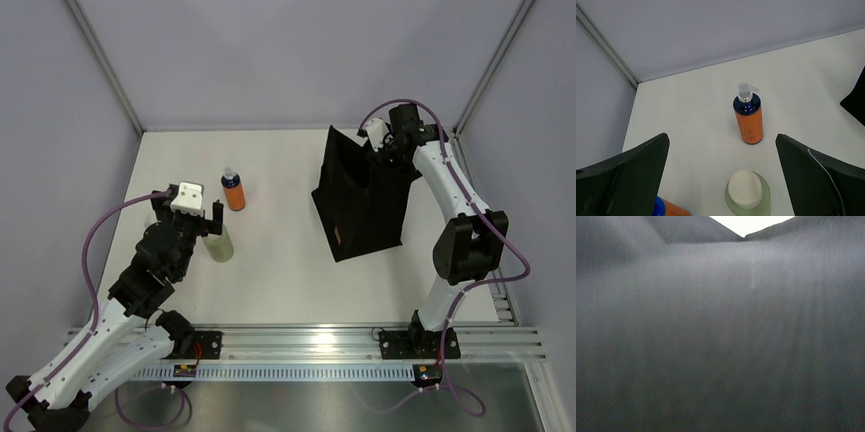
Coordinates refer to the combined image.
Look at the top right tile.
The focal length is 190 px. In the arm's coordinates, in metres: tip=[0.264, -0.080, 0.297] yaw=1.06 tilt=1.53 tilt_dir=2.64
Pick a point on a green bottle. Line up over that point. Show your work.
Green bottle: at (748, 198)
Going straight down, the gripper lands at: (744, 189)
Gap right in the picture ~ 0.005 m
Gap up in the picture ~ -0.012 m
Picture right, in the arm's axes = (cos(yaw), sin(yaw)) = (cos(1.06), sin(1.06)) = (0.489, 0.872)
Picture up, in the arm's axes = (-sin(yaw), cos(yaw)) = (-0.872, 0.489)
Move = gap right * picture right + gap up * picture up = 0.005 * (0.489, 0.872) + (-0.012) * (-0.872, 0.489) = (0.013, -0.002) m
New position = tip + move = (0.264, -0.080) + (0.013, -0.002) = (0.277, -0.082) m
Length of the move = sqrt(0.013**2 + (-0.002)**2) = 0.013 m
Lined up to begin with (within 0.02 m)? 0.013 < 0.02, so yes
